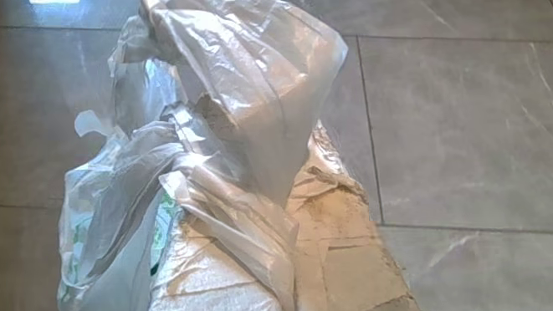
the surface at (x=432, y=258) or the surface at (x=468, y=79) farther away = surface at (x=468, y=79)
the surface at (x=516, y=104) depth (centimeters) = 99.6
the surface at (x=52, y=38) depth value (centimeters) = 101.7
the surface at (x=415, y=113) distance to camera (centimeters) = 96.8
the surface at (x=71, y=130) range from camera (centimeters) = 89.5
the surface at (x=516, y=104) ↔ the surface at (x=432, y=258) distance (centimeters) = 35.9
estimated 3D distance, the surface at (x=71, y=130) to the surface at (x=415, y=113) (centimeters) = 59.5
